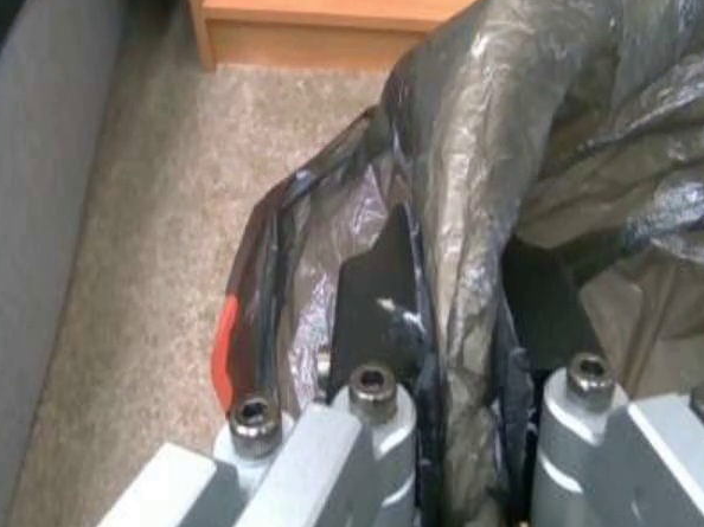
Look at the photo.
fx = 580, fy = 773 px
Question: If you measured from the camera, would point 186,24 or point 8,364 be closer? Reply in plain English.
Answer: Point 8,364, it seems.

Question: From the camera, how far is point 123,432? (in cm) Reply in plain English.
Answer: I'd say 47.6 cm.

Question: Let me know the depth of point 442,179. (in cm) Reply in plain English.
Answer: I'd say 12.1 cm.

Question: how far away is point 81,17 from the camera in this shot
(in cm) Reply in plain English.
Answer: The depth is 55.9 cm.

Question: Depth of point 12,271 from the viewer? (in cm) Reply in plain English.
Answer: About 43.5 cm.

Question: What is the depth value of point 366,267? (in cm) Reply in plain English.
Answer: Its depth is about 12.9 cm.

